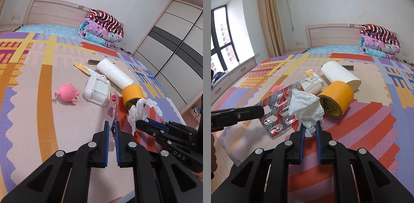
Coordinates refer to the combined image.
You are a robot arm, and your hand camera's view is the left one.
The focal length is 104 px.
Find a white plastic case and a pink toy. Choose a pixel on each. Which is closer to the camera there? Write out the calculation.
White plastic case: at (96, 91), depth: about 18.5 cm
Pink toy: at (68, 93), depth: about 15.1 cm
Comparison: 15.1 < 18.5
Closer to the camera: pink toy
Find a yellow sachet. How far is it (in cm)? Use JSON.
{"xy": [81, 67], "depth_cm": 24.0}
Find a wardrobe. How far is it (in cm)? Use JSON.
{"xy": [184, 50], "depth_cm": 135.1}
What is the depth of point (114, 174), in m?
0.12
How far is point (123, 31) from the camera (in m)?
1.45
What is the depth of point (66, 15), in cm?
117.2
